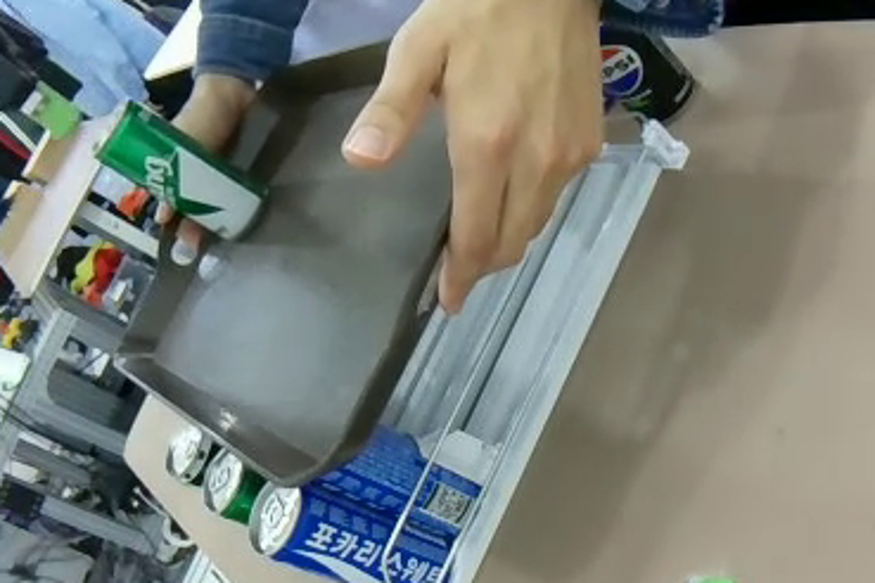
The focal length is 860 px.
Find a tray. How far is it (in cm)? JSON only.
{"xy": [280, 349], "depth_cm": 53.9}
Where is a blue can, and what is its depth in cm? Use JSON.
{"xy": [380, 479], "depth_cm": 51.6}
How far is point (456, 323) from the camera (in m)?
0.687
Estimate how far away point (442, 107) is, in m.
0.521
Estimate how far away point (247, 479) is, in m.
0.546
